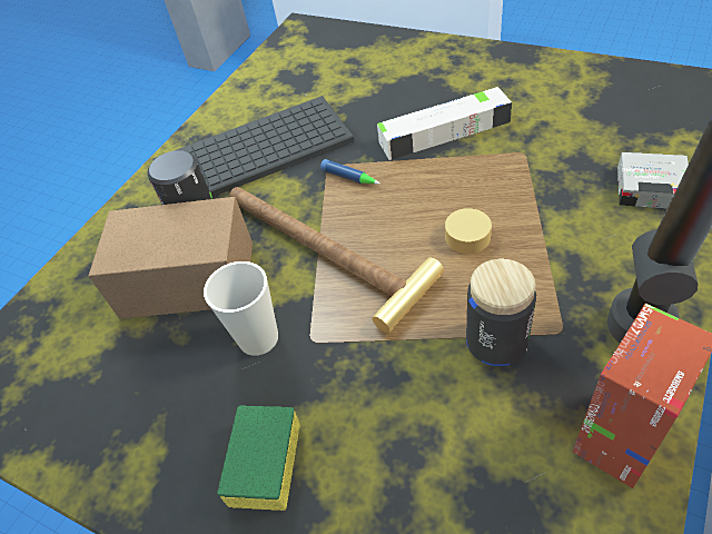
What is the depth value of the keyboard @ [269, 145]? approximately 0.96 m
Depth ordering question: the hammer @ [350, 260] in front of the jar @ [500, 312] relative to the camera? no
Along the viewing direction, how far away is the spot at [630, 295]? approximately 0.66 m
Taking depth into account, what's the distance between the spot at [630, 295] and the box @ [167, 255]? approximately 0.53 m
